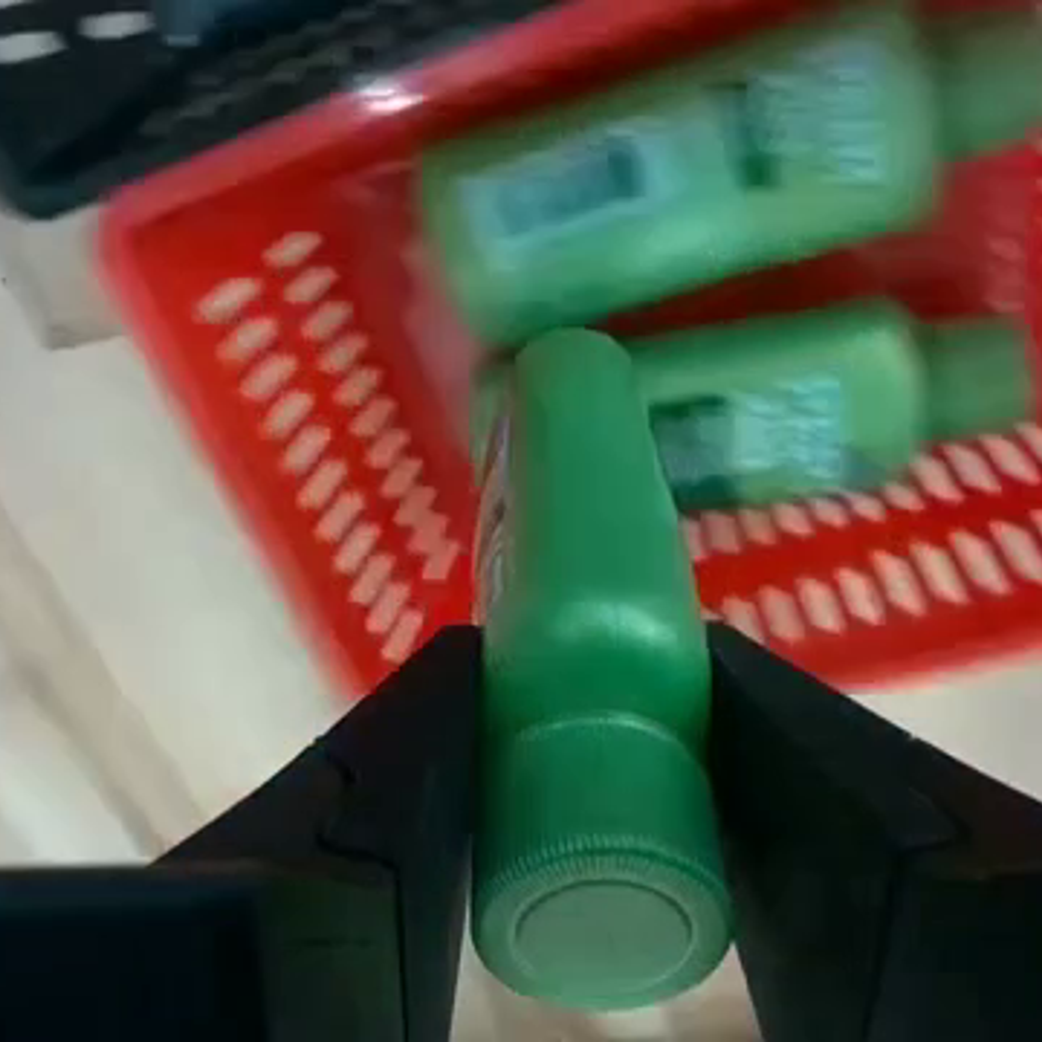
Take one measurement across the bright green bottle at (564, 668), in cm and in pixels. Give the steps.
Real span ≈ 2.2 cm
Edges: (484, 668), (710, 668)
Span in the image = 710 − 484 = 226 px
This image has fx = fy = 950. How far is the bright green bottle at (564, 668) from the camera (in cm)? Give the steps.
Distance = focal length × real span ÷ span in the image = 950 × 2.2 ÷ 226 = 9.2 cm
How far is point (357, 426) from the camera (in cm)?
17.8
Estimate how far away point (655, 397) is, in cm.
16.5
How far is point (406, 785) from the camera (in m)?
0.069
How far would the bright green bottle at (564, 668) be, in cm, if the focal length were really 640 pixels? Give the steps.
Distance = focal length × real span ÷ span in the image = 640 × 2.2 ÷ 226 = 6.2 cm
